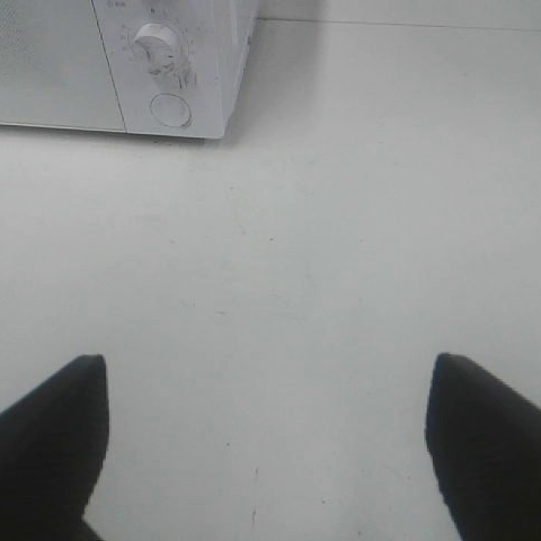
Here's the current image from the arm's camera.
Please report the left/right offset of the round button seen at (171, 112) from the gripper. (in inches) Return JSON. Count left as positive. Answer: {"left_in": 3.0}
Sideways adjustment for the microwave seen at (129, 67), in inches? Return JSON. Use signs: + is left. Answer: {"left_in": 4.2}
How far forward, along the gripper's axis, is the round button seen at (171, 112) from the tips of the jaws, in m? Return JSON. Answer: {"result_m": 0.413}
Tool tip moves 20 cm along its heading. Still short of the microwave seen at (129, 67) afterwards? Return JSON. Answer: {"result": true}
